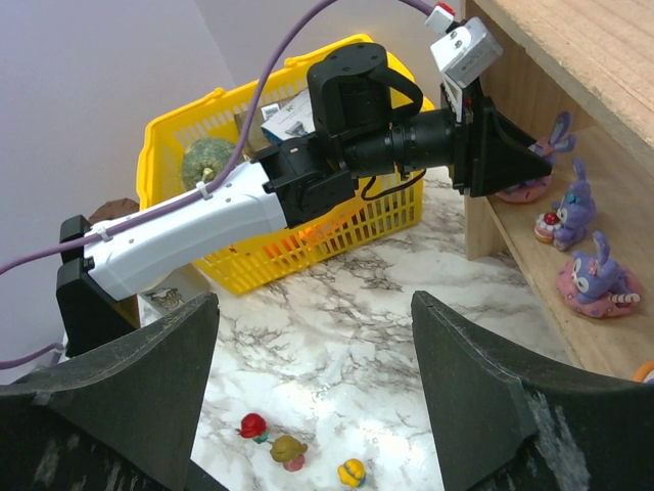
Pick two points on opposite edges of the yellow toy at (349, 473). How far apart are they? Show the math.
Physical size: about 3.2 cm
Opposite edges: (338, 473), (365, 473)
Size in the image = 365 - 338 = 27 px
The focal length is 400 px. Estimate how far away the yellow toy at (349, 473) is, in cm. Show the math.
Distance from the camera = focal length * physical size / size in the image = 400 * 3.2 / 27 = 47.4 cm
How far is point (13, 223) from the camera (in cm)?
67.7
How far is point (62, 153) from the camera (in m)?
0.71
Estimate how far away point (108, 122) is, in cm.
76.7
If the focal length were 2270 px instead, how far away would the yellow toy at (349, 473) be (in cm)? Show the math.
Distance from the camera = focal length * physical size / size in the image = 2270 * 3.2 / 27 = 269.0 cm
